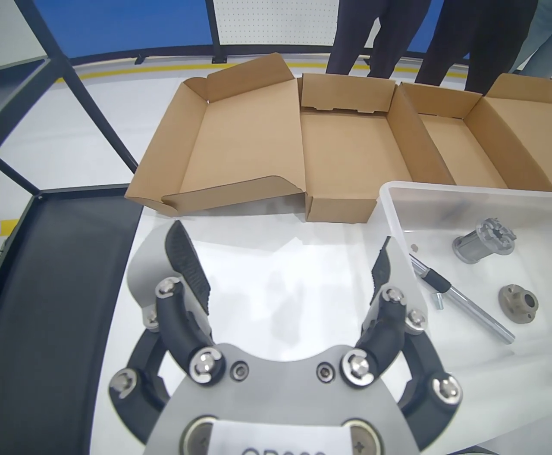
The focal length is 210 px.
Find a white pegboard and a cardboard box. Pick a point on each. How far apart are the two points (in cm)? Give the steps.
White pegboard: pixel (303, 23), depth ≈ 142.3 cm
Cardboard box: pixel (227, 142), depth ≈ 36.7 cm
Offset across the image ≈ 139.6 cm
Depth offset = 142.3 - 36.7 = 105.6 cm
Total distance = sqrt(offset across the image^2 + depth offset^2) = sqrt(139.6^2 + 105.6^2) = 175.0 cm
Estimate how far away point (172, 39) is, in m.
1.497
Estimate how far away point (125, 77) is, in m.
1.563
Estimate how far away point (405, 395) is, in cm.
7.1
